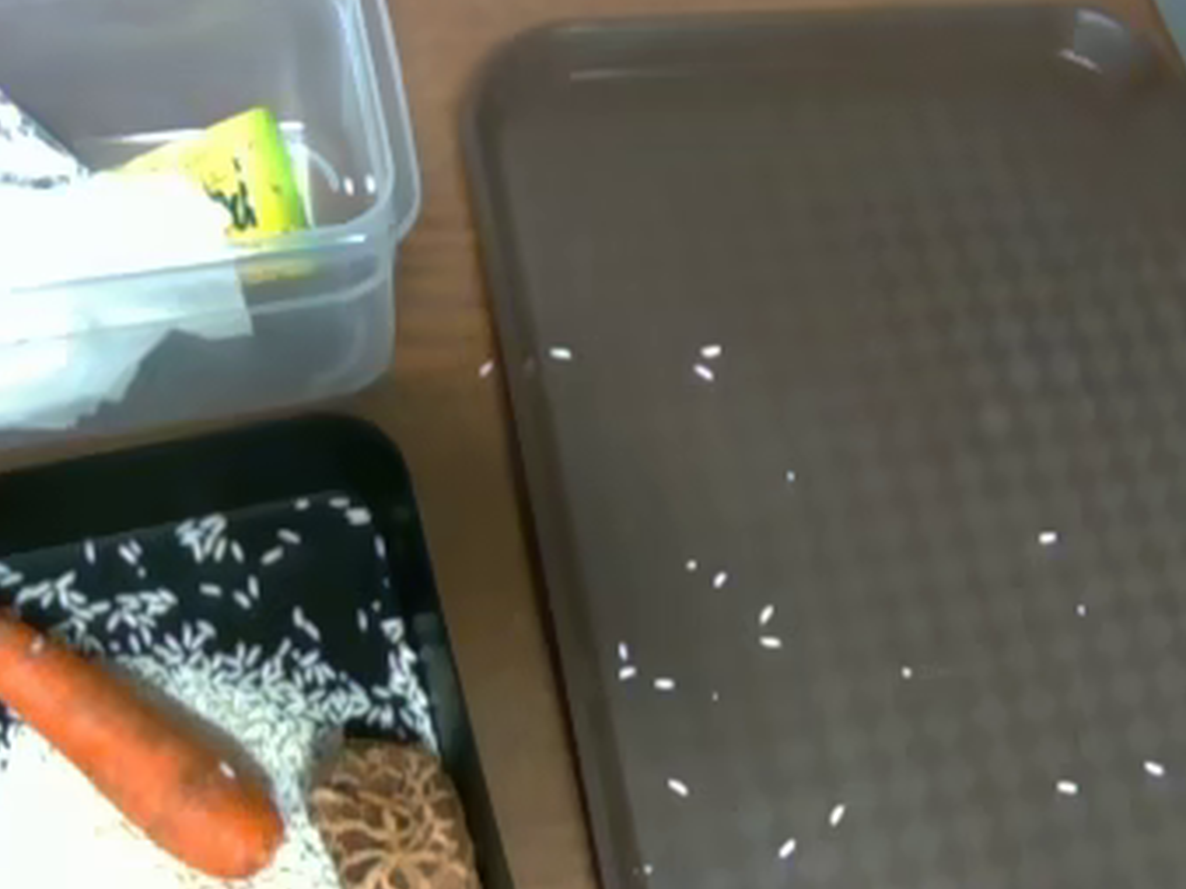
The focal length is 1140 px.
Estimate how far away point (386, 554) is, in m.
0.367
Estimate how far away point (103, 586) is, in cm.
35.1
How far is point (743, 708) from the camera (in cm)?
36.9
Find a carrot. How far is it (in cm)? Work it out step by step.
Position in the image: (201, 810)
Opposite edges: (66, 753), (123, 682)
Size in pixels = √((123 - 66)² + (753 - 682)²) = 91 px
True size ≈ 2.4 cm
Depth = focal length · true size / size in pixels = 1140 · 2.4 / 91 = 30.1 cm
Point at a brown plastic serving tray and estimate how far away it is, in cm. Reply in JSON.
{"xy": [1012, 740], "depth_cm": 38.0}
